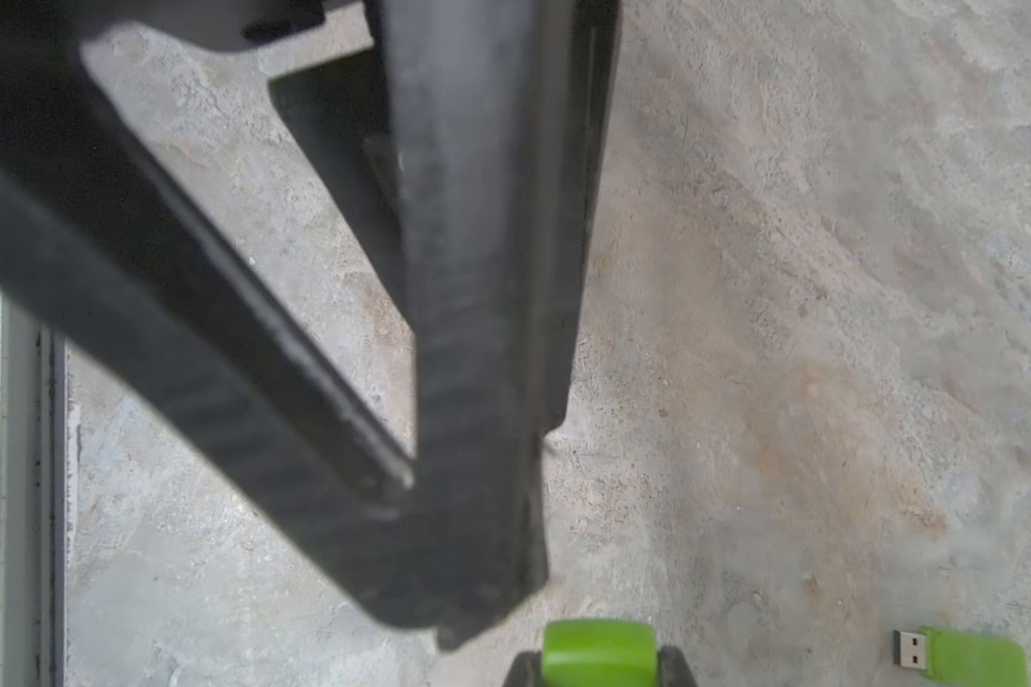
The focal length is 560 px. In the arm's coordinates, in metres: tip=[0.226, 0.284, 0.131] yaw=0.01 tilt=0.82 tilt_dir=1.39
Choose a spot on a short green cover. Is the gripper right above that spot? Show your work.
Short green cover: pixel (598, 674)
Where the gripper would land: (598, 674)
Offset right in the picture ≈ -0.003 m
Offset up in the picture ≈ 0.003 m
Picture right, in the arm's axes = (cos(yaw), sin(yaw)) = (cos(0.01), sin(0.01)) = (1.000, 0.010)
Picture up, in the arm's axes = (-sin(yaw), cos(yaw)) = (-0.010, 1.000)
Move = offset right × picture right + offset up × picture up = -0.003 × (1.000, 0.010) + 0.003 × (-0.010, 1.000) = (-0.003, 0.003) m
Target = tip + move = (0.226, 0.284) + (-0.003, 0.003) = (0.223, 0.287) m
Length of the move = √((-0.003)² + 0.003²) = 0.004 m
Lined up (within 0.02 m)? 0.004 < 0.02, so yes
